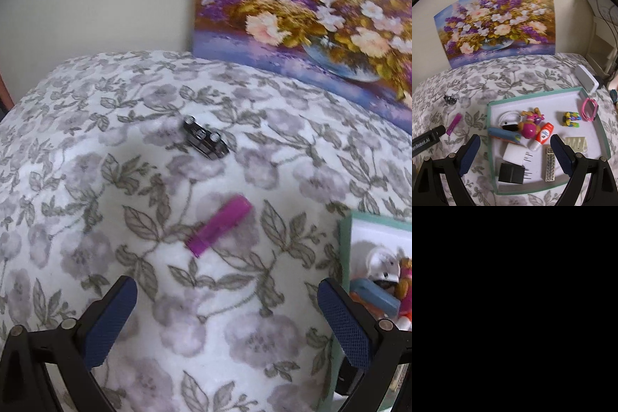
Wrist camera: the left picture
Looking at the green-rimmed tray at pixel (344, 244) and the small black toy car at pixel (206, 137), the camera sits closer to the green-rimmed tray.
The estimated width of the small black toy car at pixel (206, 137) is 3 cm.
